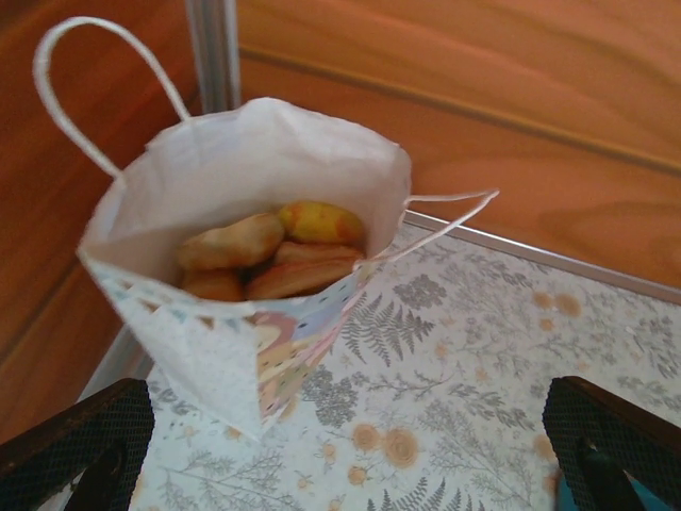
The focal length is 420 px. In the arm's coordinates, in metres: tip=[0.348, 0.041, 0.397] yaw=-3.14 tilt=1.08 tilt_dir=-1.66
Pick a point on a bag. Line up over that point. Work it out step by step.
Bag: at (216, 169)
Spot straight below the gripper: (279, 510)
Offset right in the picture ≈ -0.085 m
Offset up in the picture ≈ 0.241 m
Picture right, in the arm's axes = (cos(yaw), sin(yaw)) = (cos(-3.14), sin(-3.14)) = (-1.000, -0.002)
Picture up, in the arm's axes = (-sin(yaw), cos(yaw)) = (0.002, -1.000)
Move = offset right · picture right + offset up · picture up = -0.085 · (-1.000, -0.002) + 0.241 · (0.002, -1.000) = (0.085, -0.241) m
Goal = tip + move = (0.348, 0.041) + (0.085, -0.241) = (0.433, -0.200) m
Distance to move = √(0.085² + (-0.241)²) = 0.256 m
Lined up to begin with (within 0.02 m)? 0.256 ≥ 0.02, so no
